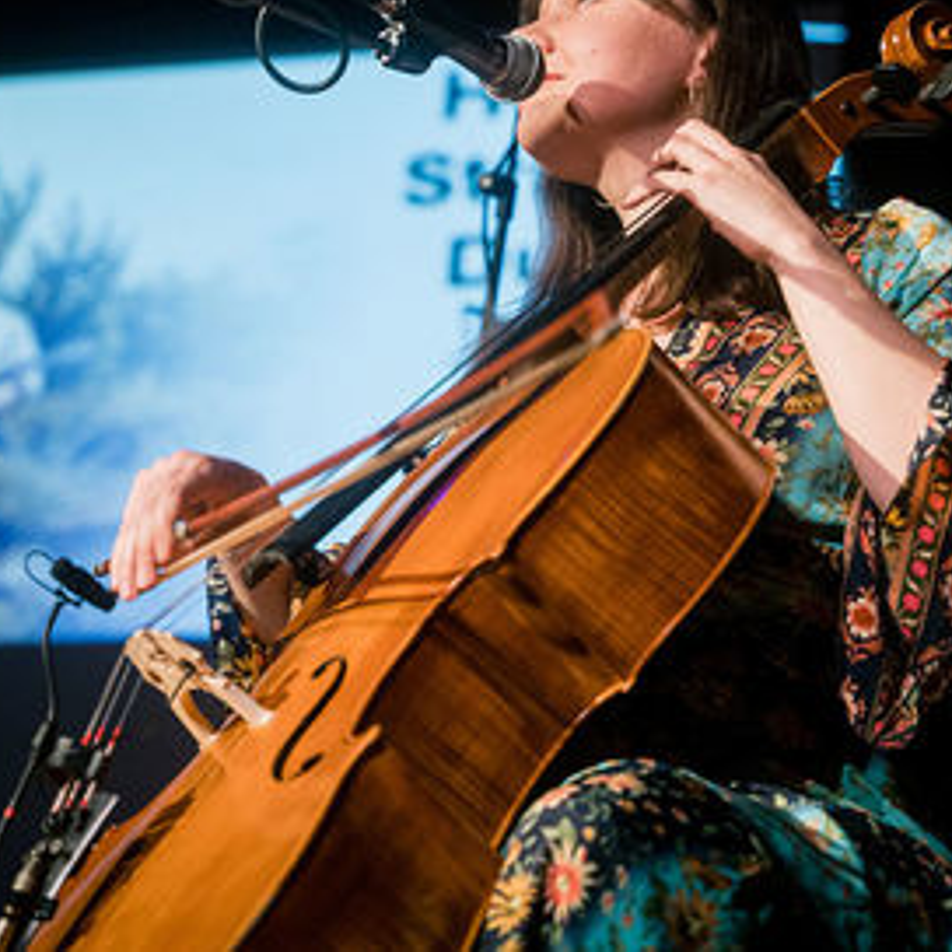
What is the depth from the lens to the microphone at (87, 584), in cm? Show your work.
Edges: (53, 560), (110, 612)
True size parallel to the image plane: about 8.4 cm
Apparent size = sqrt((110 - 53)^2 + (612 - 560)^2) = 77 px
Focal length: about 1350 px
Depth = focal length * true size / apparent size = 1350 * 8.4 / 77 = 147.3 cm
